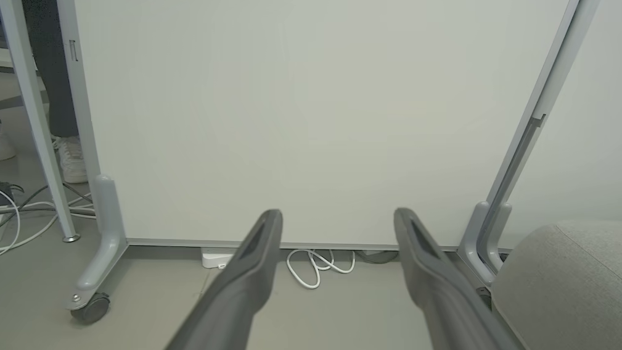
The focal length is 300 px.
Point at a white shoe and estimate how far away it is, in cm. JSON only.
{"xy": [69, 147], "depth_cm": 104.0}
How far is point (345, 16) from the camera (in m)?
0.574
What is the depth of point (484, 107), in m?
0.717
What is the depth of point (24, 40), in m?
0.600
